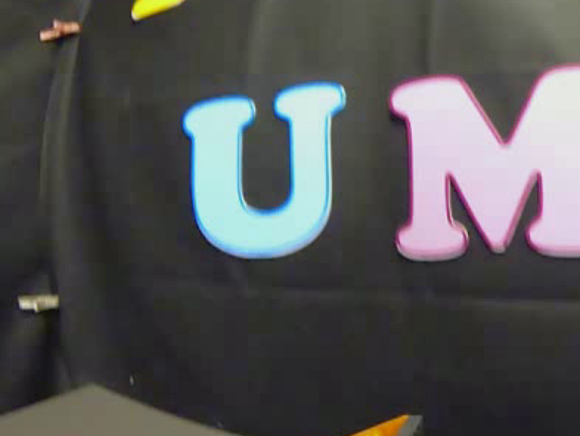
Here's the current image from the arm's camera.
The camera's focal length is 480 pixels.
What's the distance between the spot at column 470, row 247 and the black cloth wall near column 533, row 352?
about 22.4 cm
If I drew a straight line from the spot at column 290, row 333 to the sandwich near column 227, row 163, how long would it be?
not in this picture
